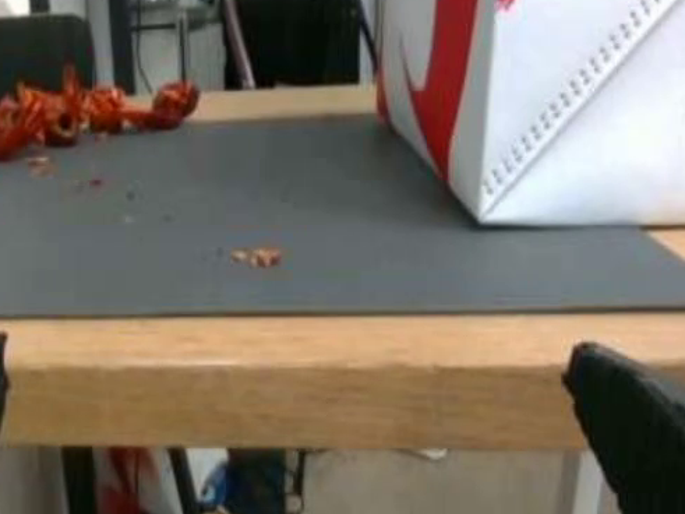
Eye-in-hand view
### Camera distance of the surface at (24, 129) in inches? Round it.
I'd estimate 19 inches.

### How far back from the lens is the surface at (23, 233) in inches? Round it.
12 inches, roughly.

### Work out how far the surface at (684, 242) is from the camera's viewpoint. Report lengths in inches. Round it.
The depth is 11 inches.

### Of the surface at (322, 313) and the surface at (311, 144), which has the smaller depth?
The nearer one is the surface at (322, 313).

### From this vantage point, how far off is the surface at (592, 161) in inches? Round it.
Maybe 12 inches.

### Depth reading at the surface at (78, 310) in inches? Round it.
Estimated at 9 inches.

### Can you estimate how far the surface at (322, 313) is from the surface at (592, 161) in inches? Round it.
approx 5 inches

